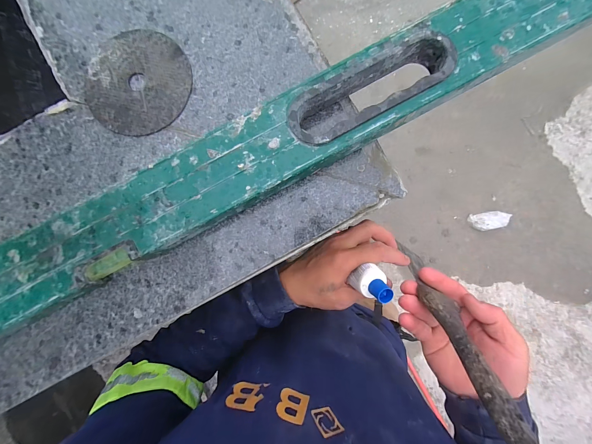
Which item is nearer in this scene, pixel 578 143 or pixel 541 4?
pixel 541 4

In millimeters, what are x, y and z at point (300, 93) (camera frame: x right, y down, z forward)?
(3, -93, 186)

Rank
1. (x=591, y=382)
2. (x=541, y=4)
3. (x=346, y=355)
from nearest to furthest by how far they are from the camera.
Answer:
(x=541, y=4)
(x=346, y=355)
(x=591, y=382)

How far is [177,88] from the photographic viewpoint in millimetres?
213

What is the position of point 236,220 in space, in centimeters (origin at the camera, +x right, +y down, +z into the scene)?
(-4.8, -0.2, 20.5)

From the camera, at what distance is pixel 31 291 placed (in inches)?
7.30

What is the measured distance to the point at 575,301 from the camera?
1251 millimetres

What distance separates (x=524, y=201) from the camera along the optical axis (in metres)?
1.318

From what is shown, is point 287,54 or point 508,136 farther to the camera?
point 508,136

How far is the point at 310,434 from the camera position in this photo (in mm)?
190

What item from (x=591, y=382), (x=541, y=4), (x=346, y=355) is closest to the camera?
(x=541, y=4)

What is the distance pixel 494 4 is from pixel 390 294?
236mm

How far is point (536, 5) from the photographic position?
7.11 inches

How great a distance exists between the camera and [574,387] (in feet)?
3.956

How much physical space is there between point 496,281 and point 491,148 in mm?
676

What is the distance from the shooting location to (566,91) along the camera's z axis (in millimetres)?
1293

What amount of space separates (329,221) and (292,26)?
165mm

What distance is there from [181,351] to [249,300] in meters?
0.113

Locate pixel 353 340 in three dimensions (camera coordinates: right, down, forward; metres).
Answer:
(0.075, 0.154, 0.334)

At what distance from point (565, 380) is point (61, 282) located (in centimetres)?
189.8

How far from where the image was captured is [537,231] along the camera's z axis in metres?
1.294

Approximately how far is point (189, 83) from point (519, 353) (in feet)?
1.222

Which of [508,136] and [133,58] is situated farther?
[508,136]
